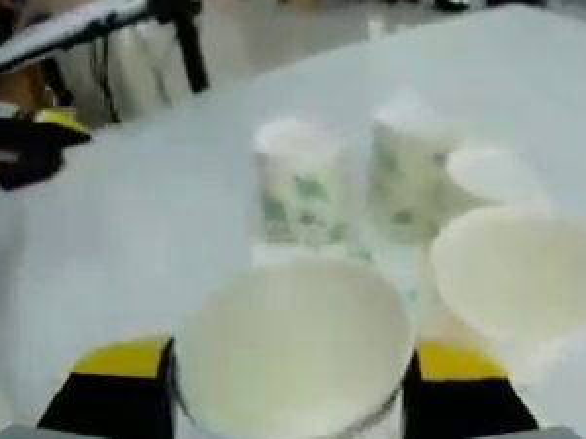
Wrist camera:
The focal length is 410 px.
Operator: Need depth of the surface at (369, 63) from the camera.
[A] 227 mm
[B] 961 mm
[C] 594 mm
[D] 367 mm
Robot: C
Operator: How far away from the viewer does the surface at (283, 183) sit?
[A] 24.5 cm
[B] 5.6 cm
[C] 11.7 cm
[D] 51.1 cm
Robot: A
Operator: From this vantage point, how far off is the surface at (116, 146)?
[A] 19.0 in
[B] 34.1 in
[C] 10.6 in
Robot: A
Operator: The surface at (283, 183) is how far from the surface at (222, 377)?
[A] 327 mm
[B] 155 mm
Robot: B
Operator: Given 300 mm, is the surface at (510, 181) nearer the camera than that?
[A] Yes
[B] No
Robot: A
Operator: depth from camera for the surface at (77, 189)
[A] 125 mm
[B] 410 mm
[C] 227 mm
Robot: B
